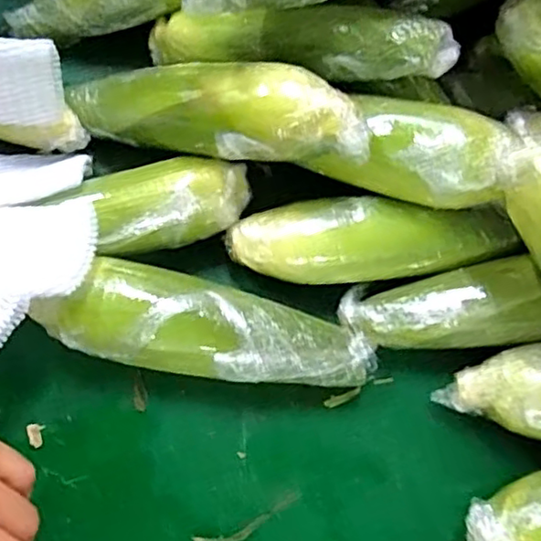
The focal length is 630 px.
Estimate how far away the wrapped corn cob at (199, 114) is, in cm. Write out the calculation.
Opposite edges: (73, 112), (357, 112)
Physical size ≈ 19.7 cm
Size in pixels = 357 − 73 = 284 px
Depth = focal length × physical size ÷ size in pixels = 630 × 19.7 ÷ 284 = 43.7 cm
